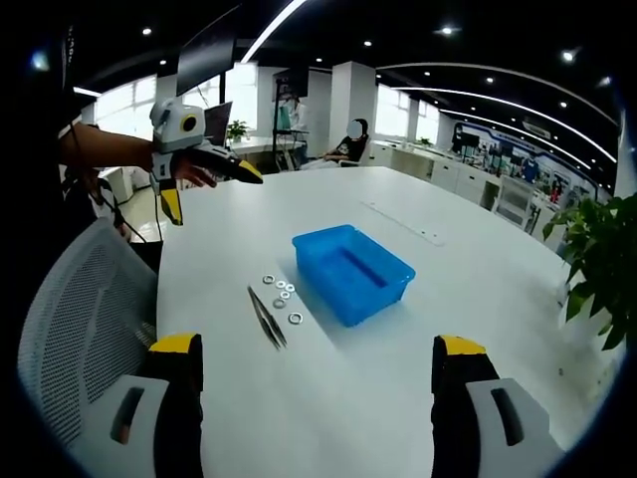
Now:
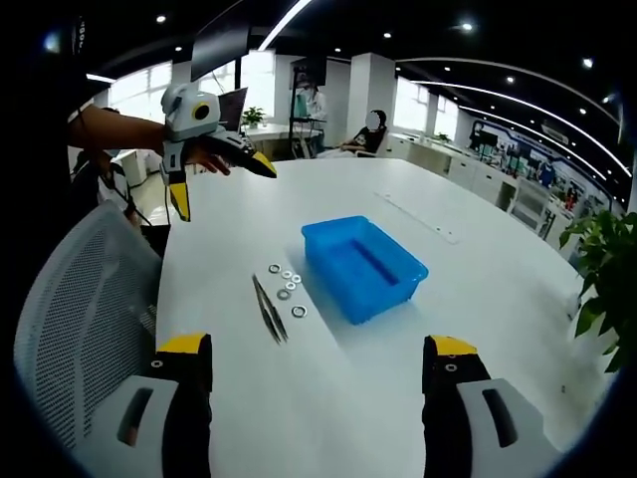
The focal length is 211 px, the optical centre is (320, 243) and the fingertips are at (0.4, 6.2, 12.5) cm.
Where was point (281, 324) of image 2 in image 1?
[279, 331]
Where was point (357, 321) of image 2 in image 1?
[351, 323]
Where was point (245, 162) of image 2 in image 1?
[232, 172]
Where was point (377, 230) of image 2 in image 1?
[364, 237]
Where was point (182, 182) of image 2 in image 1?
[173, 188]
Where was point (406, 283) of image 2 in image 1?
[395, 285]
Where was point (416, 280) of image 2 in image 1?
[404, 281]
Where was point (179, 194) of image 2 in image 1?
[171, 199]
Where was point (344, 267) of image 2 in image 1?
[335, 274]
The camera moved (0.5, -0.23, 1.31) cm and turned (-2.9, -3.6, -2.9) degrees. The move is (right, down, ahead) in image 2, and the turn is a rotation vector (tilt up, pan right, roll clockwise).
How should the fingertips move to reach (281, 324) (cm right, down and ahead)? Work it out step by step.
In image 1: (279, 331)
Lens distortion: small
Corrected for the turn = (279, 331) rotated by (2.9, 3.6, 2.9) degrees = (289, 316)
Shift in x = 289 − 281 = 8 px, too small to triangulate
Estimated depth ≈ 24.1 cm
Right of the camera ≈ -4.8 cm
Down from the camera ≈ 9.9 cm
From the fingertips = (right, down, depth) − fingertips = (-4.8, 9.9, 24.1) − (0.4, 6.2, 12.5) = (-5.2, 3.7, 11.6) cm
Between the fingers? no
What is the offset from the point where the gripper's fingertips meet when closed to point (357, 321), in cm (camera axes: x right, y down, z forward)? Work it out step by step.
In image 1: (351, 323)
Lens distortion: small
Corrected for the turn = (351, 323) rotated by (2.9, 3.6, 2.9) degrees = (360, 314)
Shift in y = 314 − 321 = -7 px, too small to triangulate
Estimated depth ≈ 24.1 cm
Right of the camera ≈ 4.5 cm
Down from the camera ≈ 9.4 cm
From the fingertips = (right, down, depth) − fingertips = (4.5, 9.4, 24.1) − (0.4, 6.2, 12.5) = (4.1, 3.2, 11.6) cm
Between the fingers? no
